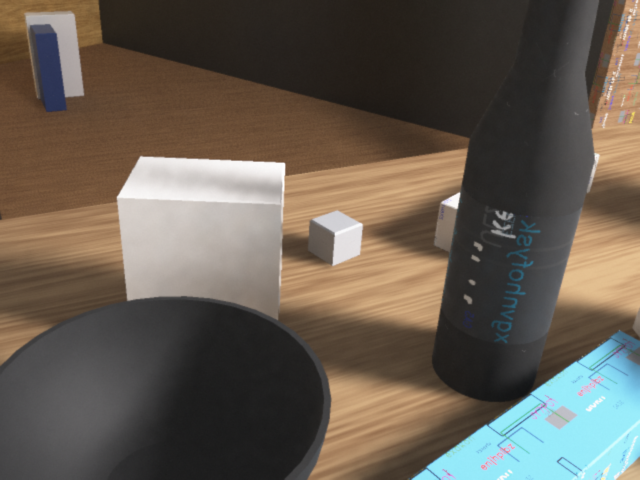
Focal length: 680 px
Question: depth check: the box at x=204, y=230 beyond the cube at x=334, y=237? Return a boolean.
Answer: False

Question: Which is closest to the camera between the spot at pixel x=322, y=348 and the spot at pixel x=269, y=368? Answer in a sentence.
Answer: The spot at pixel x=269, y=368 is nearer.

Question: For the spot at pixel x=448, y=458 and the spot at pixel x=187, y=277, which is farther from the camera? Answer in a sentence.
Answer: That would be the spot at pixel x=187, y=277.

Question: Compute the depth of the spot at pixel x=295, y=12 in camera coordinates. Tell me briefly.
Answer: 356.4 centimetres.

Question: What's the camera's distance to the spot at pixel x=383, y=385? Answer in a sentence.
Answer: It's 38.1 centimetres away.

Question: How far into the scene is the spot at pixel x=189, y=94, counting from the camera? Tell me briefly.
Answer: 364.0 centimetres from the camera.

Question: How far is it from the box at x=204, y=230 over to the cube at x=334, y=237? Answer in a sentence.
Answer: My estimate is 13.2 centimetres.

